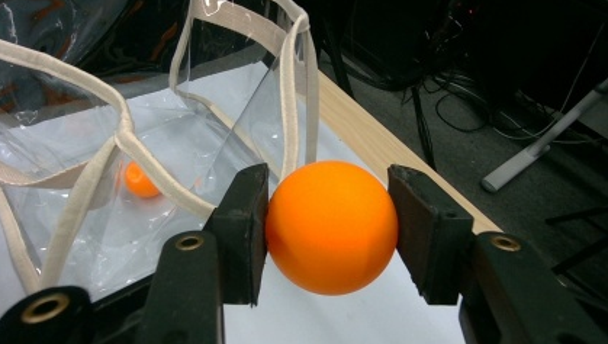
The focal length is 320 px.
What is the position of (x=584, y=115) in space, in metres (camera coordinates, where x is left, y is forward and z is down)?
(-1.105, 1.239, -0.223)

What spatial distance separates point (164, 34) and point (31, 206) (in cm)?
21.9

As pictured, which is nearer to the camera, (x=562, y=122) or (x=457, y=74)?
(x=562, y=122)

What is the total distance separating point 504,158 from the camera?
1.419 m

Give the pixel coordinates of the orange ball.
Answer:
(330, 227)

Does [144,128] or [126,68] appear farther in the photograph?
[144,128]

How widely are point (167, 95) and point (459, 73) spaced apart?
1.797 m

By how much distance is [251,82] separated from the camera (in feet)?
1.588

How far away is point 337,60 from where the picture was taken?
137.0cm

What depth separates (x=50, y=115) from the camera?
367 millimetres

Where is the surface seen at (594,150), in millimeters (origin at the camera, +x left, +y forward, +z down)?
(-1411, 1529, -106)

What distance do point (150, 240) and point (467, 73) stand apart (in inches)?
76.30

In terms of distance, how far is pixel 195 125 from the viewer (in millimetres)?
412

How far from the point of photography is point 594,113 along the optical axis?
3.964 ft

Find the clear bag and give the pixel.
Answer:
[126,142]

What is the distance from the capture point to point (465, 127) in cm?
151.9

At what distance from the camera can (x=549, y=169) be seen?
142.0cm

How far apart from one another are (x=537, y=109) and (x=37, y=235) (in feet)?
6.577

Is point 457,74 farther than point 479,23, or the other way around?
point 457,74
